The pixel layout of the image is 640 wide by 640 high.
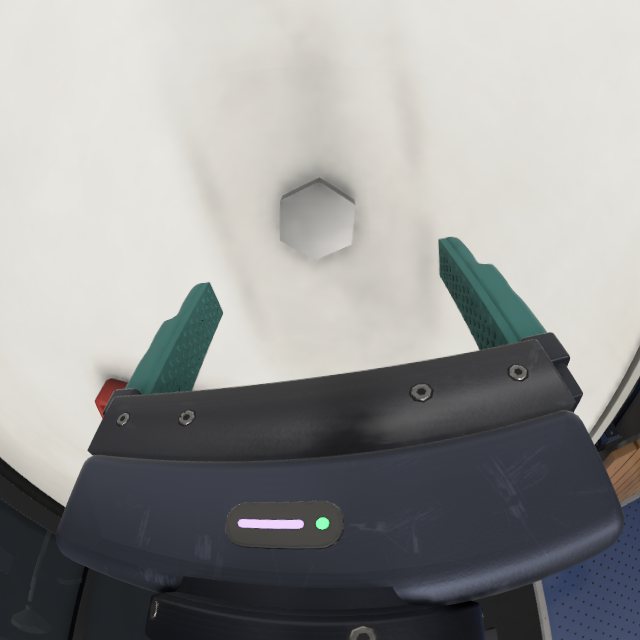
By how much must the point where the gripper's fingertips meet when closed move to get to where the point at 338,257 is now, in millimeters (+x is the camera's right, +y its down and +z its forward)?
(11, -20, 58)

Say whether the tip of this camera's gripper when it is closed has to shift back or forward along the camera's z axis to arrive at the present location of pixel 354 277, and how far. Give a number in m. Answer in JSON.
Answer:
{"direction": "forward", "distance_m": 0.067}

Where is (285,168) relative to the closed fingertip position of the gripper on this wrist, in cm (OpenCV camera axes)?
(-2.2, -6.8, 2.2)

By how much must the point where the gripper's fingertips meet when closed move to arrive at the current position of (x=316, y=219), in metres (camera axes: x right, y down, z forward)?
(-0.004, -0.038, 0.030)

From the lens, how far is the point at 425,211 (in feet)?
0.61

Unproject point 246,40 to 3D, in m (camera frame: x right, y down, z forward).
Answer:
(-0.040, -0.152, 0.126)

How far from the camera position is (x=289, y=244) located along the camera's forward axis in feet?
0.63

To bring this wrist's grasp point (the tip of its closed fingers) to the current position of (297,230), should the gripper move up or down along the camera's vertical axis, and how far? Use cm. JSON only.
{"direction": "up", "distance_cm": 3.2}

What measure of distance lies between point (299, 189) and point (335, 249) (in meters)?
0.04

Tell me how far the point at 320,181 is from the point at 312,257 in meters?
0.05

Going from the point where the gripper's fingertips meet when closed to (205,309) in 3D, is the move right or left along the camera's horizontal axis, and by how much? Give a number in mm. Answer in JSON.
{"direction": "left", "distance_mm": 55}

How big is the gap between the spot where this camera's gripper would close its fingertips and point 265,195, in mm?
73

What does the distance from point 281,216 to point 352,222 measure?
42mm

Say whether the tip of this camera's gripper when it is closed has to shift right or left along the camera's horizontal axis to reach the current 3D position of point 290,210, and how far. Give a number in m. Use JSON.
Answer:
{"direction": "left", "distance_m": 0.019}

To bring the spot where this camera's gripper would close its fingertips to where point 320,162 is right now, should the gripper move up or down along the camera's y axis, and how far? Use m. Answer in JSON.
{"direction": "up", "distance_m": 0.071}

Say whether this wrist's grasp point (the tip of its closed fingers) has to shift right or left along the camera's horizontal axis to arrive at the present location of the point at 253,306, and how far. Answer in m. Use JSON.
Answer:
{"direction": "left", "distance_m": 0.051}

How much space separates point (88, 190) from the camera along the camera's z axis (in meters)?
0.17

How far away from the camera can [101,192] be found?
176 mm

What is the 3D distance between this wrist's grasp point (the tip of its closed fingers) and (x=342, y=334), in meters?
0.10

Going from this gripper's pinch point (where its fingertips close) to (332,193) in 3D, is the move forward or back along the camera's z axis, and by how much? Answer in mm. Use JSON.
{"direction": "forward", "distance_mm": 20}
